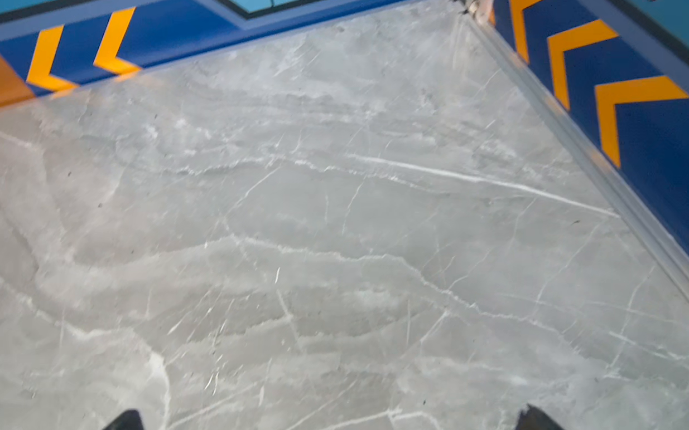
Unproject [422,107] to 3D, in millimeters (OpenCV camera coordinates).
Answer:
(78, -103, 386)

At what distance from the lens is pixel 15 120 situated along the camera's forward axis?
41.9cm

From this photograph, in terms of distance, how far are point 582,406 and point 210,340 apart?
10.05 inches

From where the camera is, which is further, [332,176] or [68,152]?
[68,152]

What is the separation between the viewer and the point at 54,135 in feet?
1.317

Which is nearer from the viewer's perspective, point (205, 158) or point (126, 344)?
point (126, 344)

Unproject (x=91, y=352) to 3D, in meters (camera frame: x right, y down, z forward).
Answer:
(-0.193, 0.098, 0.279)

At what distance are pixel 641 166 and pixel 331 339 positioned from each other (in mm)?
329

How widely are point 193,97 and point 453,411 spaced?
383 mm

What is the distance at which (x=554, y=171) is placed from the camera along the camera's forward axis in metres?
0.335

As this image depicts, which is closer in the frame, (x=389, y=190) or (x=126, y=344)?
(x=126, y=344)

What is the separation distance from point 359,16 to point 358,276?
0.361 meters

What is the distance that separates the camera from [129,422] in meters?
0.086

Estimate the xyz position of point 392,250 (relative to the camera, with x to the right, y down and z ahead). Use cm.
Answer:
(3.8, 2.7, 30.7)

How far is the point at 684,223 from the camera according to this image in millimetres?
340

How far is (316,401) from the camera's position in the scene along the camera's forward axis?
25.3cm

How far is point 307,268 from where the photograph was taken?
0.303m

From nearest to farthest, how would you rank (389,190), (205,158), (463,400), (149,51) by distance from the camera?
(463,400) → (389,190) → (205,158) → (149,51)

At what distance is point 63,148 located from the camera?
0.391 m

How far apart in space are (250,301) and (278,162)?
13.1cm

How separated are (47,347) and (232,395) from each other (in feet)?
0.509

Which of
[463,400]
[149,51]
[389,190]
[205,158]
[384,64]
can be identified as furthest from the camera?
[149,51]

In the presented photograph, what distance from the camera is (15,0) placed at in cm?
38.8
